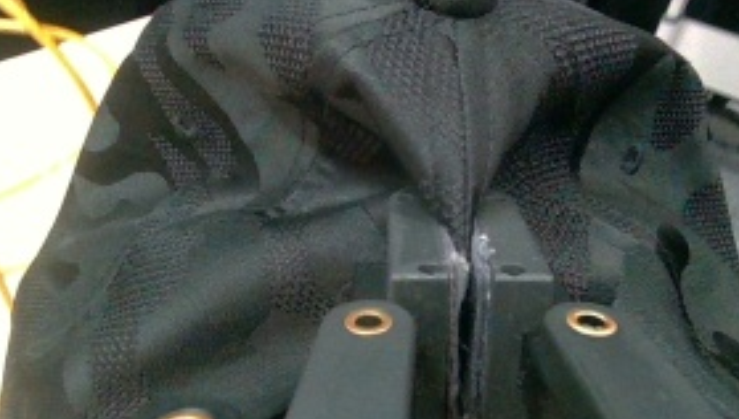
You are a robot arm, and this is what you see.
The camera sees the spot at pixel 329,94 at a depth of 11 cm.
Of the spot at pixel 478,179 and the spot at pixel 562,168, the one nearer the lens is the spot at pixel 478,179.
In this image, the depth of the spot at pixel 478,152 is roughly 10 cm.
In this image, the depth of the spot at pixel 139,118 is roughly 14 cm.
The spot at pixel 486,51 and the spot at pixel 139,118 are 8 cm apart.
